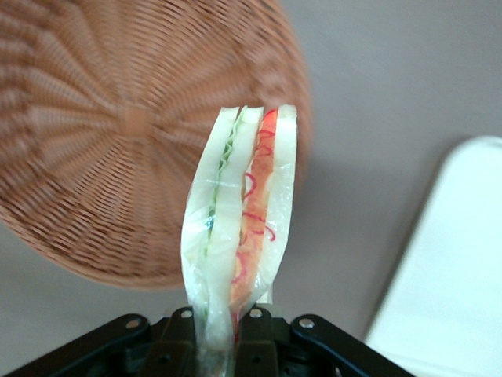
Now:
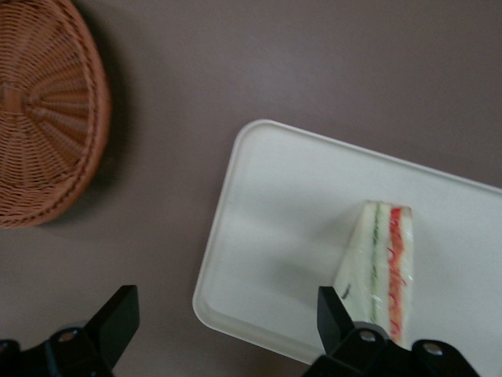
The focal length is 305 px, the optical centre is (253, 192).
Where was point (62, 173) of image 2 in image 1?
hidden
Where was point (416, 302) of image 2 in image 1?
out of view
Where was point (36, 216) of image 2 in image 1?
hidden
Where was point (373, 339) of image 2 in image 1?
on the gripper
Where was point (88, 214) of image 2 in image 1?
hidden
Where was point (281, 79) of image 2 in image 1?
out of view
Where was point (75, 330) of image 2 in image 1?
on the gripper
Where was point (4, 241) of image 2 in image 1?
[116, 294]
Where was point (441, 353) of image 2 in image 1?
on the gripper
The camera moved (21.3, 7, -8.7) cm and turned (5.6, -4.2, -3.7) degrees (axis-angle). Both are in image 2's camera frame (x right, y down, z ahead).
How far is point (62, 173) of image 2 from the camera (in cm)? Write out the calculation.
Match in image 1: hidden, so can't triangulate
Depth ~ 37.3 cm
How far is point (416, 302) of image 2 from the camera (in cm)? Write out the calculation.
Match in image 1: out of view, so can't triangulate
Depth ~ 34.2 cm
